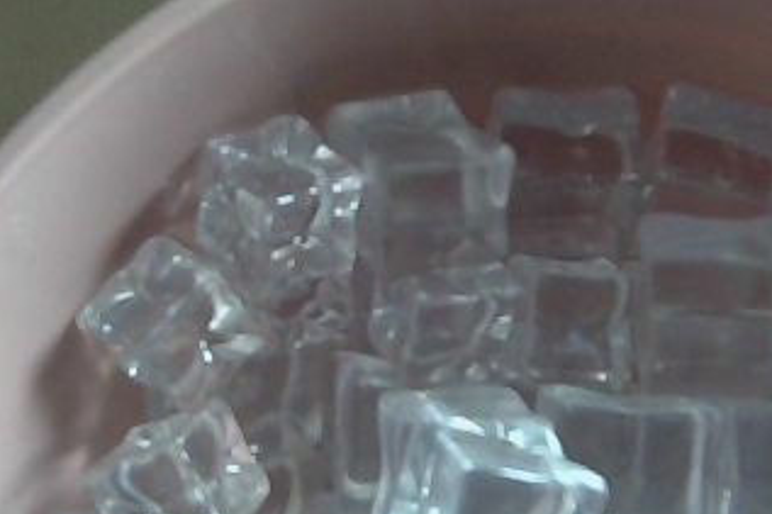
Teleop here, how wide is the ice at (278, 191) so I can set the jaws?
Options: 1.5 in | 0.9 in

0.9 in

